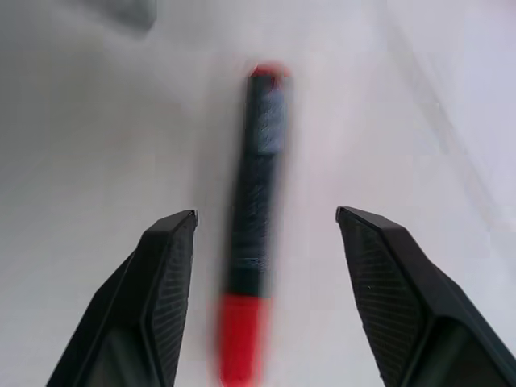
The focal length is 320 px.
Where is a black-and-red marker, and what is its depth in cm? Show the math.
Location: (246, 297)
Opposite edges: (233, 223), (269, 227)
Span in pixels = √((269 - 233)² + (227 - 223)²) = 36 px
Physical span ≈ 1.7 cm
Depth = focal length × physical span / span in pixels = 320 × 1.7 / 36 = 15.1 cm
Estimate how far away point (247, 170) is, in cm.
14.9
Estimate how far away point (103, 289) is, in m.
0.065
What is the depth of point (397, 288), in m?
0.065
